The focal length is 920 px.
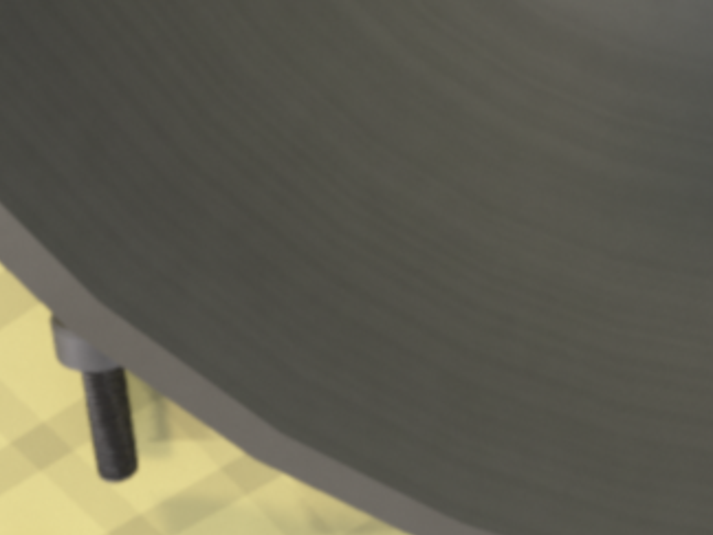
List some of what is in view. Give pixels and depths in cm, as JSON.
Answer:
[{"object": "bolt", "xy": [102, 404], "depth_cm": 12.1}]

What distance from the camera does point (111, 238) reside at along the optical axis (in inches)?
2.39

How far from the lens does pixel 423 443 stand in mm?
72

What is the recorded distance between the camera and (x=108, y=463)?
12.7 centimetres

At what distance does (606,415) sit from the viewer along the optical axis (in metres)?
0.083

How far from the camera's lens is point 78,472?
0.451ft
